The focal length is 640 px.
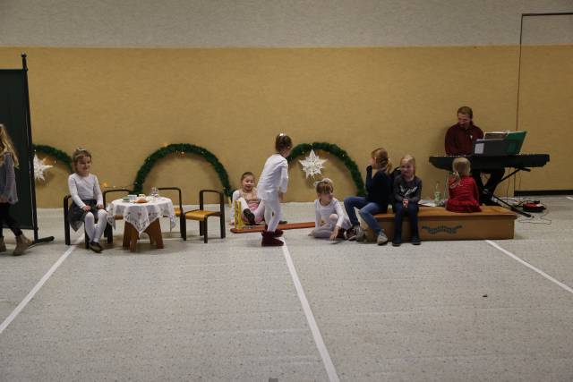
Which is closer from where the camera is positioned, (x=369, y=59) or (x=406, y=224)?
(x=406, y=224)

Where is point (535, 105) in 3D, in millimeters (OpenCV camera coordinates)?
(4275, -1473, 10930)

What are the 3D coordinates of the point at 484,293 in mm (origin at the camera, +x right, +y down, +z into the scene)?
(1843, 957, 5926)

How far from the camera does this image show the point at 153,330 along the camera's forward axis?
16.8 ft

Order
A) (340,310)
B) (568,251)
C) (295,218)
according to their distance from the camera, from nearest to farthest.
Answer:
(340,310)
(568,251)
(295,218)

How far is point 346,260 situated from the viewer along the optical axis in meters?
7.11

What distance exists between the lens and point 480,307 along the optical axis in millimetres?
5566

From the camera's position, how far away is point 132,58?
10.3 meters

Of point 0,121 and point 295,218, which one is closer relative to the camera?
point 0,121

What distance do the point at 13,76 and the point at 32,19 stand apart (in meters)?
2.76

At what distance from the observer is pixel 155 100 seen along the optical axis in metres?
10.4

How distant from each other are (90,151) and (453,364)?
25.0 feet

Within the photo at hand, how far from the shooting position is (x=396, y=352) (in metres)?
4.64

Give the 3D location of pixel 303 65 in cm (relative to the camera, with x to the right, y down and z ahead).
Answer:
(27, -207, 1051)

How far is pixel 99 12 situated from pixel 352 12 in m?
4.05

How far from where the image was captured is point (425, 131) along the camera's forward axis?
10789 mm

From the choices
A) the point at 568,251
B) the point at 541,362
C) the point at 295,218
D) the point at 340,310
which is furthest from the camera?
the point at 295,218

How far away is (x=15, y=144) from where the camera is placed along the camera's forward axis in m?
7.86

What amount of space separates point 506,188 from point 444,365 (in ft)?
23.9

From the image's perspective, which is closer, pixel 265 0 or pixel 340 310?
pixel 340 310

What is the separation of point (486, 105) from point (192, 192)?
17.0 ft

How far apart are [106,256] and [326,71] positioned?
4973mm

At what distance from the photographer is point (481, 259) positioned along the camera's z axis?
23.2 ft
